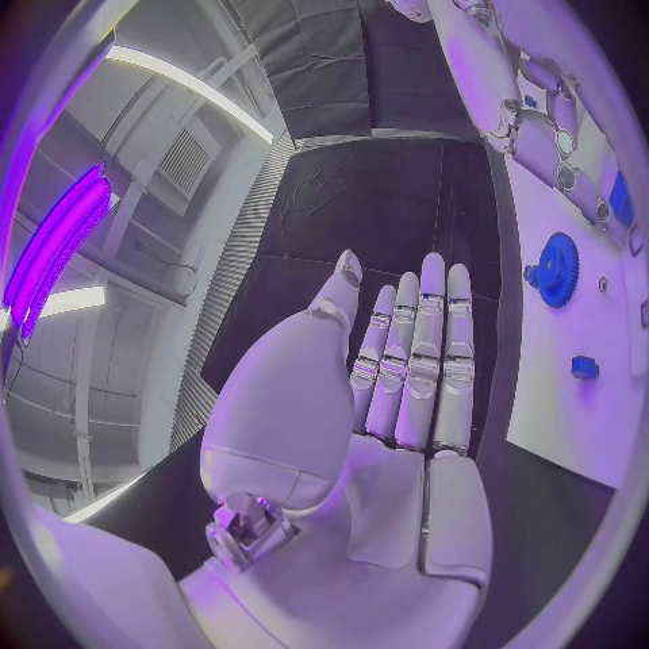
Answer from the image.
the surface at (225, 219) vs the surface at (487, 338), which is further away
the surface at (225, 219)

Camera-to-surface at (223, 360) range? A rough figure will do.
1.00 m

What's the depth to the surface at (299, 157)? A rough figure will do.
1.14 m

